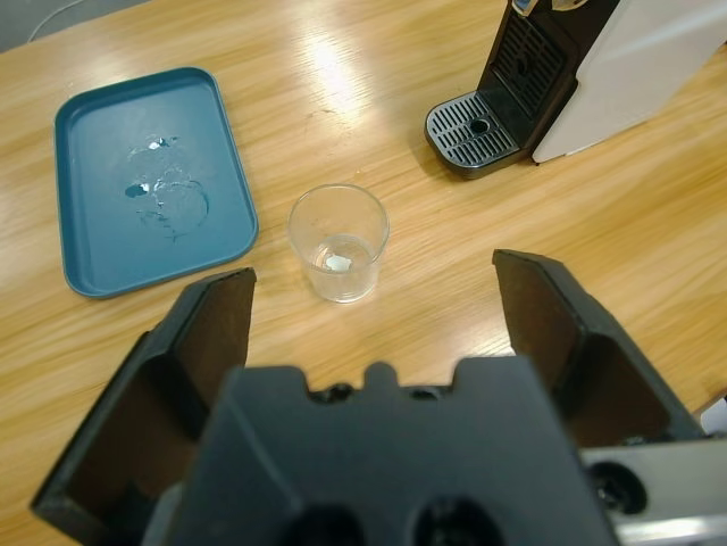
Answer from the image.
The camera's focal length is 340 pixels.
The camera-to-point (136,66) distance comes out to 37 cm.
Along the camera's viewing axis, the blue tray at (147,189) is 33 cm out.
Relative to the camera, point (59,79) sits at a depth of 36 cm.
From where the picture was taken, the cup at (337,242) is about 32 cm away.
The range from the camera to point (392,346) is 30 cm.
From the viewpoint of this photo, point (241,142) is 35 cm away.
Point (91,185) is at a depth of 33 cm.
